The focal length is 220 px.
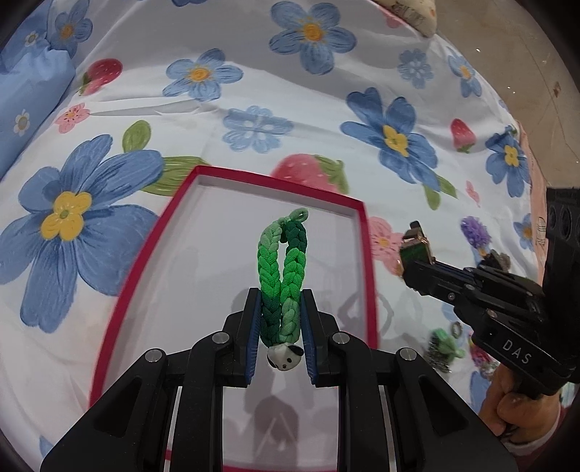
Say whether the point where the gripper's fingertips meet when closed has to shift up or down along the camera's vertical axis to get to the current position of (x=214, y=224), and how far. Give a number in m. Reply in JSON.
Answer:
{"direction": "up", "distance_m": 0.050}

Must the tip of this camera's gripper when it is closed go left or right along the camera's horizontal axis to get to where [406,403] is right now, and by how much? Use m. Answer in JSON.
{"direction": "right", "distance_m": 0.038}

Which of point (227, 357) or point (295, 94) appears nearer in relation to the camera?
point (227, 357)

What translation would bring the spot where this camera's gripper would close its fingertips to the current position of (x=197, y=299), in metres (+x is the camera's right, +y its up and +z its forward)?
(-0.071, -0.017, 0.048)

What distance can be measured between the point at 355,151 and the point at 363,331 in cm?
28.3

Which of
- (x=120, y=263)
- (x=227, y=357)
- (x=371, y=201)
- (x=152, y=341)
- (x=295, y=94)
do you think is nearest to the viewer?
(x=227, y=357)

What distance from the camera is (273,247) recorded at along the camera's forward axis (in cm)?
12.8

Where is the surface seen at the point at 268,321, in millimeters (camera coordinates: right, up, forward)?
(-6, -42, 110)

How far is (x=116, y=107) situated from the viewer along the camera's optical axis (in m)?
0.26

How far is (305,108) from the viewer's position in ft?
1.18

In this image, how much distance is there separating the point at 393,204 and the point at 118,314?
35.7 cm

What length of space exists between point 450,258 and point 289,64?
17.25 inches

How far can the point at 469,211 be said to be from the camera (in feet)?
1.29

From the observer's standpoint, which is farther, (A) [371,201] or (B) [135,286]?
(A) [371,201]

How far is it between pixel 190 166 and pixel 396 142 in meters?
0.42

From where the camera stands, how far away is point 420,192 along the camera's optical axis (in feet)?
1.11

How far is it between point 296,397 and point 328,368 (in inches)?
4.45

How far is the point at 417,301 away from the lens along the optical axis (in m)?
0.22

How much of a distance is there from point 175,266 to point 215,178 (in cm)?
12.0

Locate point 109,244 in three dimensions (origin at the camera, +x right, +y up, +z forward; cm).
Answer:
(-16.7, -0.5, 17.4)

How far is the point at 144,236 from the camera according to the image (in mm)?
192

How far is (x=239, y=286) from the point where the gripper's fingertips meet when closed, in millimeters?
74

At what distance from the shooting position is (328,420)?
134 mm

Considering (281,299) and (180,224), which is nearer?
(281,299)

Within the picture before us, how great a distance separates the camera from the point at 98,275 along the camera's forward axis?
15.4 centimetres

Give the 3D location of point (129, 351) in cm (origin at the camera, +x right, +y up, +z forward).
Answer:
(-12.1, -9.1, 13.5)

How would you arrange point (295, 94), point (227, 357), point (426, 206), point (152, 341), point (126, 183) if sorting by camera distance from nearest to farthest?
point (227, 357), point (152, 341), point (126, 183), point (426, 206), point (295, 94)
